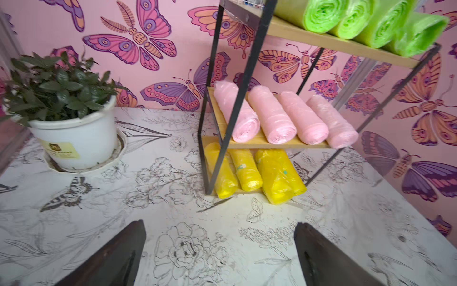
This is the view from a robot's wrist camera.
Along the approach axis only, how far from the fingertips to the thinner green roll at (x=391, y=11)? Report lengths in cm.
19.0
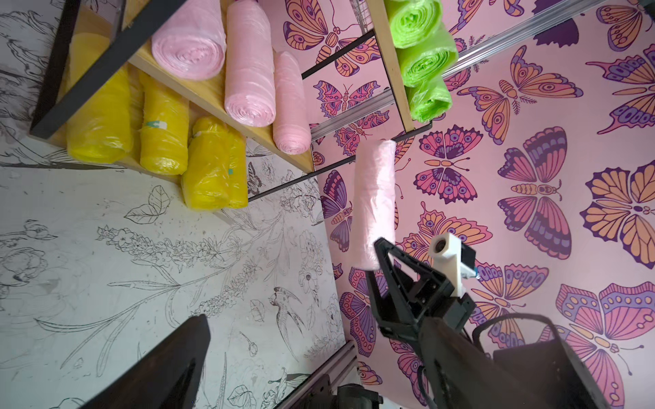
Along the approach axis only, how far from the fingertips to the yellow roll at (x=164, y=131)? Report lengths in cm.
25.4
